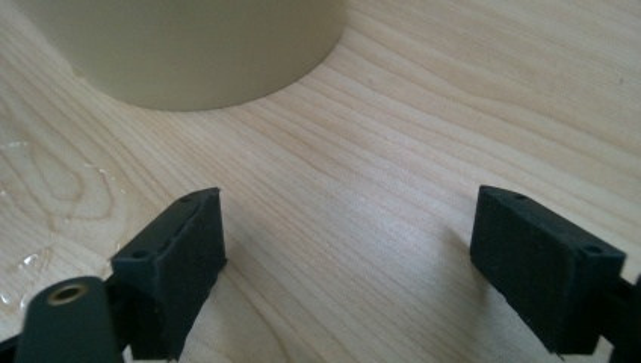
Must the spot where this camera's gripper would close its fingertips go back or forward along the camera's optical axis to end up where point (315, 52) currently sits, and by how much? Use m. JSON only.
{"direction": "forward", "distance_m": 0.022}

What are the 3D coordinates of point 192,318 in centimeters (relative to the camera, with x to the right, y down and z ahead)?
(-2.7, 2.9, 6.8)

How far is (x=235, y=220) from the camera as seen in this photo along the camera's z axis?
108 millimetres

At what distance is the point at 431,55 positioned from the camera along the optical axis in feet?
0.478

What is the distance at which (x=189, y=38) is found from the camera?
10.0 centimetres

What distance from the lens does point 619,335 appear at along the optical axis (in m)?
0.057

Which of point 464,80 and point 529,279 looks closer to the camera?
point 529,279

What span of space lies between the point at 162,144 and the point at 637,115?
0.185 metres

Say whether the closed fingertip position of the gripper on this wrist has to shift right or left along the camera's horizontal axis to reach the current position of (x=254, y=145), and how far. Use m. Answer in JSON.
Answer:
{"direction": "left", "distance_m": 0.033}

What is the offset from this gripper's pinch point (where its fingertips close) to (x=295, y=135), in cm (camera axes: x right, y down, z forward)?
(-1.8, -2.4, 1.2)

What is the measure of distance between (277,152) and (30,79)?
0.372 ft

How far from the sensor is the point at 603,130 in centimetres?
12.6

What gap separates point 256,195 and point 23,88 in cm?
11.3

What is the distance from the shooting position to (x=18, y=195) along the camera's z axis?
11.2cm

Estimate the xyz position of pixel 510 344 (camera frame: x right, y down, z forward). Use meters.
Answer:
(0.053, 0.045, 0.091)

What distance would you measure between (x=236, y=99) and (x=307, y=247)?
0.065m

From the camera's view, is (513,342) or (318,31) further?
(318,31)

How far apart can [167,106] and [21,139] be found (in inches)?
2.17

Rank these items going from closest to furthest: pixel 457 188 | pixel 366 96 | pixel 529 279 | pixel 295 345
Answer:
pixel 529 279 < pixel 295 345 < pixel 457 188 < pixel 366 96

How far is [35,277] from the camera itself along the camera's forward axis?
0.323 feet

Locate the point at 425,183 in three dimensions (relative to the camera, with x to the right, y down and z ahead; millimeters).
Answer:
(37, 1, 115)

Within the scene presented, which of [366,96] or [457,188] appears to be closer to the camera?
[457,188]

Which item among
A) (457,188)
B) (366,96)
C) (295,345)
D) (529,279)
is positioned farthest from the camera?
(366,96)

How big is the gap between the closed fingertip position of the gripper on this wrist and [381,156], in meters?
0.022

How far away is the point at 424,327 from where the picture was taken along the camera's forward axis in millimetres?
93

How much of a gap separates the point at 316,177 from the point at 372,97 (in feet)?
0.144

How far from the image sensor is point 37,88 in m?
0.136
